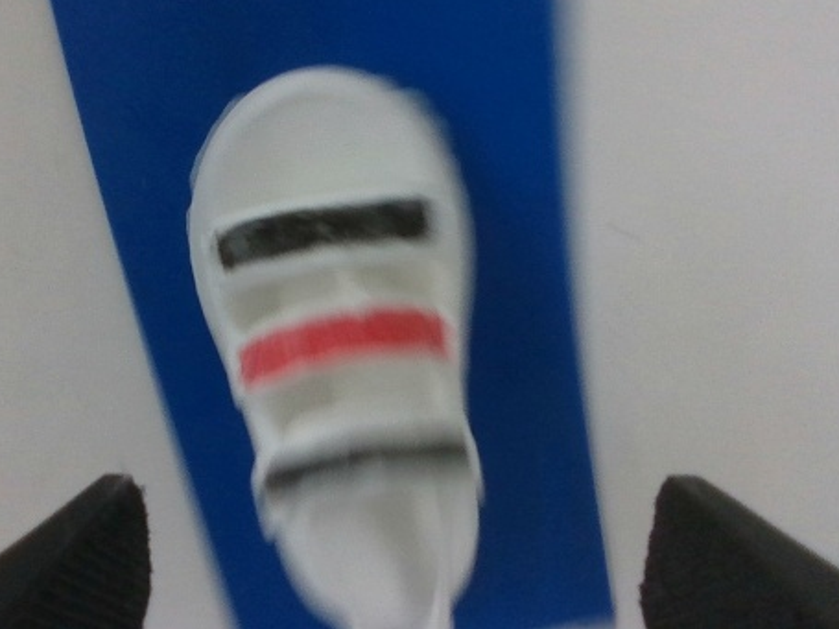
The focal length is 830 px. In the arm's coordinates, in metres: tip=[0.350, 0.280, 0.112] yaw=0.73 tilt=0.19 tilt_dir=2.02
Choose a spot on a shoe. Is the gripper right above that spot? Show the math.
Shoe: at (340, 377)
Where the gripper would land: (373, 419)
Offset right in the picture: about -0.008 m
Offset up in the picture: about 0.008 m
Picture right, in the arm's axes = (cos(yaw), sin(yaw)) = (cos(0.73), sin(0.73)) = (0.745, 0.667)
Picture up, in the arm's axes = (-sin(yaw), cos(yaw)) = (-0.667, 0.745)
Move = offset right * picture right + offset up * picture up = -0.008 * (0.745, 0.667) + 0.008 * (-0.667, 0.745) = (-0.011, 0.001) m
New position = tip + move = (0.350, 0.280) + (-0.011, 0.001) = (0.339, 0.281) m
Length of the move = sqrt((-0.011)^2 + 0.001^2) = 0.011 m
Lined up (within 0.02 m)? 0.011 < 0.02, so yes
